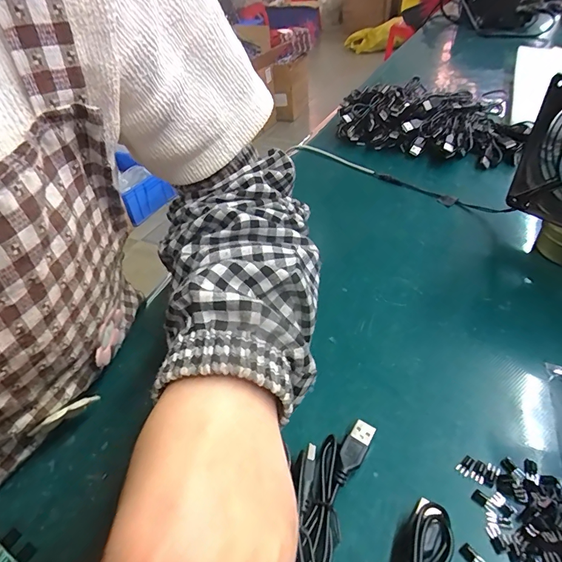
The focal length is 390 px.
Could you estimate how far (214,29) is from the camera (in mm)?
227

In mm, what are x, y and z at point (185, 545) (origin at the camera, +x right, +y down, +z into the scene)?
(-29, 80, 120)

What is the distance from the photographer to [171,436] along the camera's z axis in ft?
0.49

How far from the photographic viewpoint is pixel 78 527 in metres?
0.22

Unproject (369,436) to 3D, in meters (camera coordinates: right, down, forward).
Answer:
(0.054, 0.094, 0.236)

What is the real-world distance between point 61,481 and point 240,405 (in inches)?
5.80

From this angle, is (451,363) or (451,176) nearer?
(451,363)

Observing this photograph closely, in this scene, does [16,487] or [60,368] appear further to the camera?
[16,487]

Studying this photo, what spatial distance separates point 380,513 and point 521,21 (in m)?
1.30

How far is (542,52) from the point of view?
2.369 ft

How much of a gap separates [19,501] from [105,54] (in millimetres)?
248

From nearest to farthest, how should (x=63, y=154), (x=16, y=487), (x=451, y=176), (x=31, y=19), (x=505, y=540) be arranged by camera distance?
(x=31, y=19), (x=63, y=154), (x=505, y=540), (x=16, y=487), (x=451, y=176)

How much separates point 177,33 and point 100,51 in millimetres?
60

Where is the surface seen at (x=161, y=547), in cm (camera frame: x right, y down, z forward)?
(-3.5, 7.9, 11.8)

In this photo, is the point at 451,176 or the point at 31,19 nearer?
the point at 31,19

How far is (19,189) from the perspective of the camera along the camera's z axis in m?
0.15

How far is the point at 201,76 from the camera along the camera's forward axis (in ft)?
0.78

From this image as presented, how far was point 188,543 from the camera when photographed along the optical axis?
0.394 ft

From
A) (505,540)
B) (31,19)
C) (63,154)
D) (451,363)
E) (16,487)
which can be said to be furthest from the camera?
(451,363)

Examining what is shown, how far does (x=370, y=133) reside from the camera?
525 millimetres

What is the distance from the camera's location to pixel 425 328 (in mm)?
305

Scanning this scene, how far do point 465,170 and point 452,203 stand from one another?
0.288 ft

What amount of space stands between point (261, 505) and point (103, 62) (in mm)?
202
